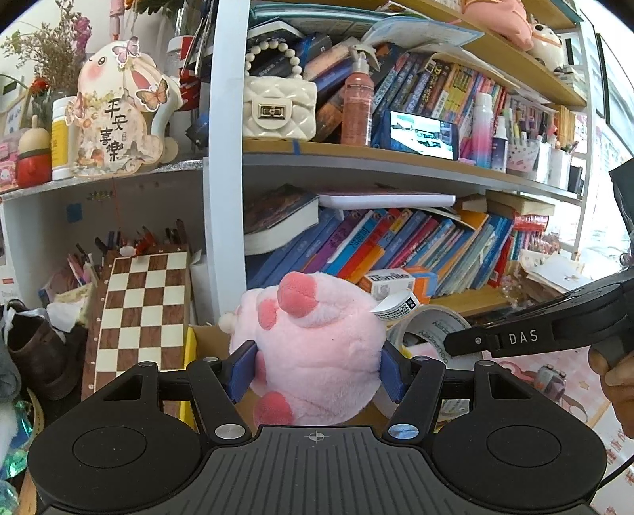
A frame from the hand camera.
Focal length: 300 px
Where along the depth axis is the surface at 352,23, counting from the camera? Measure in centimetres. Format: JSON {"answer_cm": 31.0}
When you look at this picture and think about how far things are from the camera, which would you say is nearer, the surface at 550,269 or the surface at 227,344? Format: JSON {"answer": "surface at 227,344"}
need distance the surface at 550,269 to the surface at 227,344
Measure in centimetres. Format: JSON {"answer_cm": 74.5}
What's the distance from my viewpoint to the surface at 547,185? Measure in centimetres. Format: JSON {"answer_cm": 51.3}
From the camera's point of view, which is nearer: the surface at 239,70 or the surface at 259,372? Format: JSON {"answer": "surface at 259,372"}
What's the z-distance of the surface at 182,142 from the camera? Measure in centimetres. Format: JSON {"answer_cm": 36.2}
